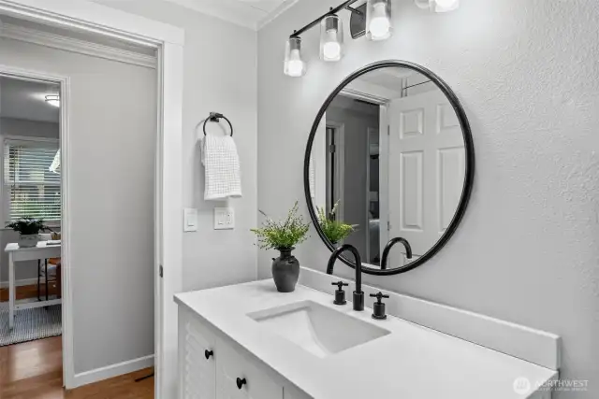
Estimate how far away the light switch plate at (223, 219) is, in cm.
196.2
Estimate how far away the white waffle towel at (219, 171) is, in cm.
182.2
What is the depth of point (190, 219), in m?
1.85
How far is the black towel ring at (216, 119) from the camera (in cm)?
189.3
